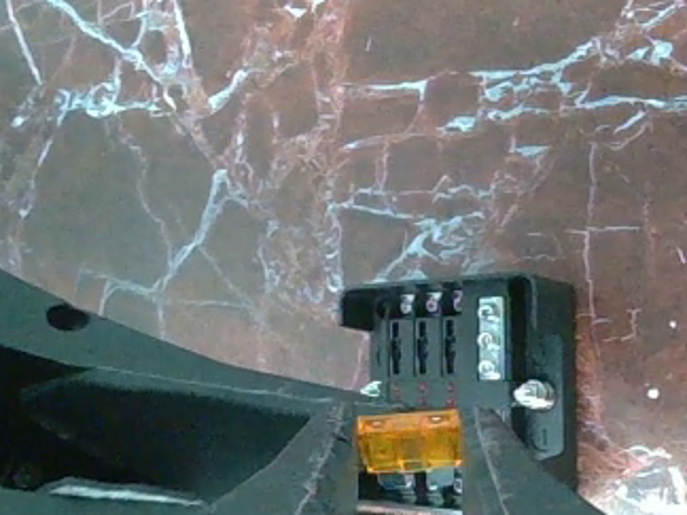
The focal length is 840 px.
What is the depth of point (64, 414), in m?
0.177
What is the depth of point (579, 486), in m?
0.300
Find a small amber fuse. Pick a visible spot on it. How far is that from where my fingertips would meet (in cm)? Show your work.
Where the fingertips would meet: pixel (385, 421), depth ≈ 14.9 cm
Small amber fuse: pixel (399, 441), depth ≈ 14.8 cm
Forward = object depth − fingertip depth = 14.8 − 14.9 = -0.1 cm
Right of the fingertips ≈ 0.3 cm
Down from the fingertips ≈ 0.4 cm
Distance = √(forward² + right² + down²) = √((-0.1)² + 0.3² + 0.4²) = 0.5 cm
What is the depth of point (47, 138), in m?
0.526
